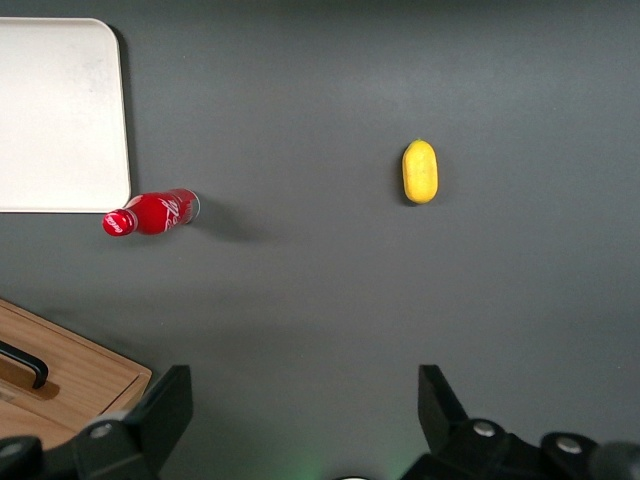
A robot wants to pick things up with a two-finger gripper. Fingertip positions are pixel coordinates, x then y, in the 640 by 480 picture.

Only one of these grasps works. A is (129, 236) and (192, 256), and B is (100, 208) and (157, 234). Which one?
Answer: B

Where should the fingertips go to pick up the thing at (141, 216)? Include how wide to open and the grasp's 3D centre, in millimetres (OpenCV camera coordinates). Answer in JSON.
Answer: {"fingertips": [[127, 249], [140, 192]], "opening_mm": 66, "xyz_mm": [-212, -22, 427]}

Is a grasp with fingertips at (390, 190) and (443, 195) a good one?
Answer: Yes

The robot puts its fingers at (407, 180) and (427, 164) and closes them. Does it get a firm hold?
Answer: No

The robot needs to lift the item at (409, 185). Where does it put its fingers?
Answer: [[394, 173], [439, 170]]

